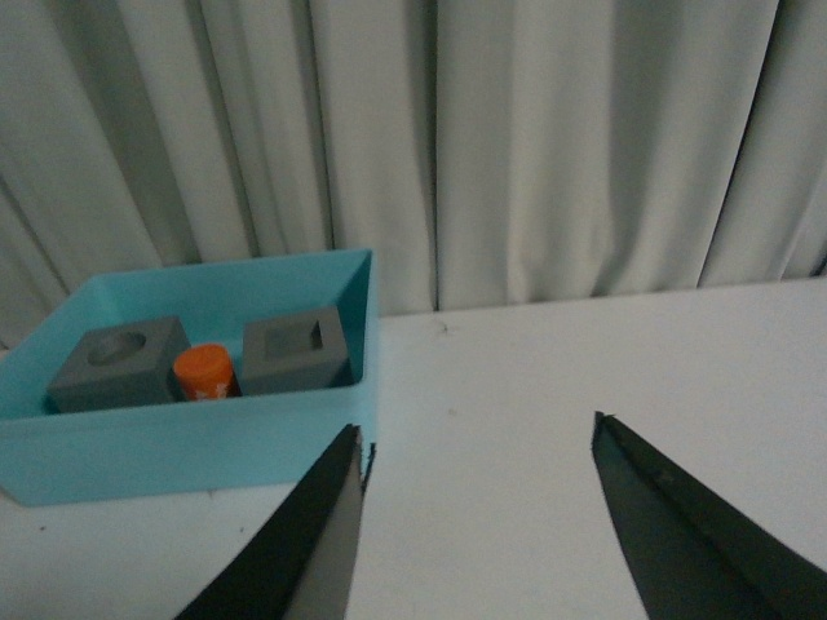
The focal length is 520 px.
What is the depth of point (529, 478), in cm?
42.0
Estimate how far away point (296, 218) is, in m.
0.550
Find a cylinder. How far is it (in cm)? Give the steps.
Location: (206, 372)
Edge pixels: (175, 374), (233, 369)
Apparent size = √((233 − 175)² + (374 − 369)²) = 58 px
Actual size ≈ 4.7 cm
Distance from the camera = focal length × actual size ÷ apparent size = 520 × 4.7 ÷ 58 = 42.1 cm
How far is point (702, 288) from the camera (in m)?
0.641
